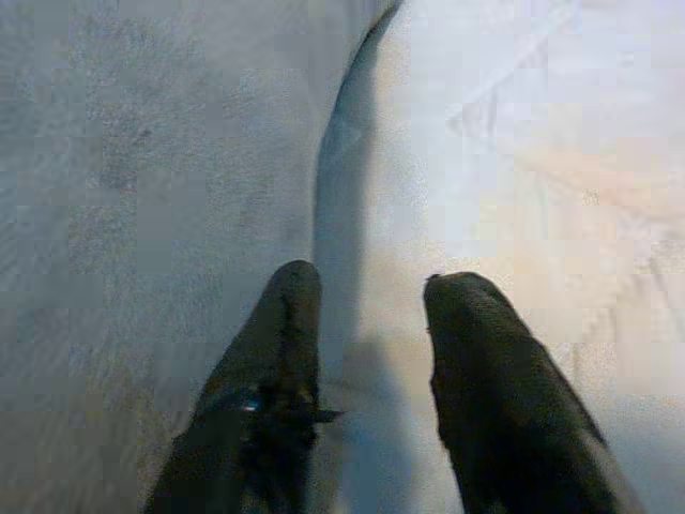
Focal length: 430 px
The pillow at [128, 160] nearer to the lens than the spot at [278, 152]?
(a) Yes
(b) No

a

What's the z-distance of the spot at [198, 182] from the camera?
(a) 23.3 cm
(b) 10.7 cm
(c) 5.0 cm
(d) 50.6 cm

b

Between the spot at [58, 239] and the spot at [483, 130], what's closest to the camera?
(a) the spot at [58, 239]
(b) the spot at [483, 130]

a

Distance, the spot at [483, 130] to the pillow at [128, 160]?
(a) 17.2 cm
(b) 34.1 cm

a

How far is the spot at [113, 483] from me, looking through this camera?
(a) 7.3 cm
(b) 12.1 cm
(c) 20.3 cm

a

Estimate how far the spot at [483, 365] lies from the spot at [58, 239] in the physical scene.
(a) 14.2 cm
(b) 7.9 cm
(c) 4.4 cm

b

